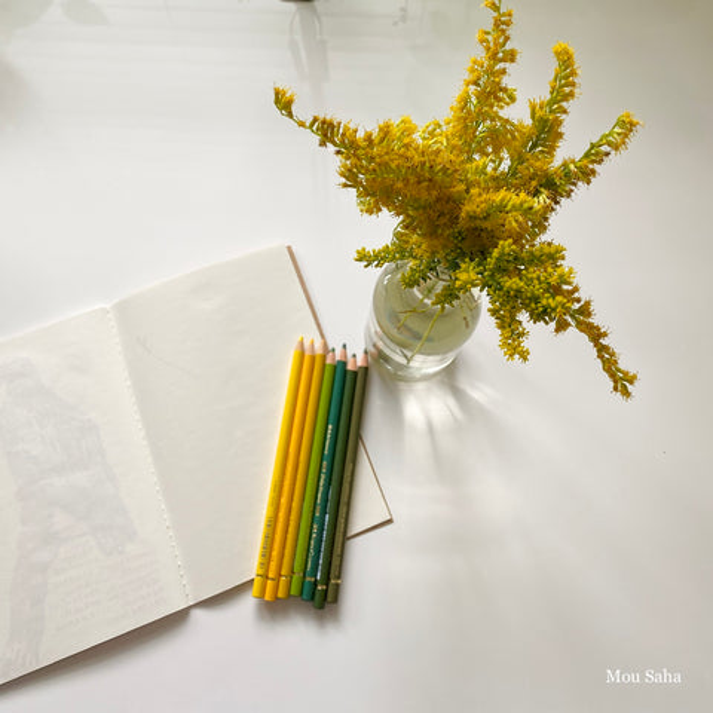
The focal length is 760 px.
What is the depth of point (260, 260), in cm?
56.4
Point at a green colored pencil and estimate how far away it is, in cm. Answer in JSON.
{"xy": [334, 484], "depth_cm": 50.9}
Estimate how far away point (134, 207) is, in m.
0.571
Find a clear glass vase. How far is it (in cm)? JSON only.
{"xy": [416, 326], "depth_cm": 48.8}
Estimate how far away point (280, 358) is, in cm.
54.5
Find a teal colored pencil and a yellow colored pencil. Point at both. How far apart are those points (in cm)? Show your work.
Teal colored pencil: at (323, 480), depth ≈ 51.1 cm
Yellow colored pencil: at (280, 468), depth ≈ 51.2 cm
Difference across the image ≈ 3.0 cm
Depth difference = 51.2 − 51.1 = 0.1 cm
Distance = √(difference across the image² + depth difference²) = √(3.0² + 0.1²) = 3.0 cm
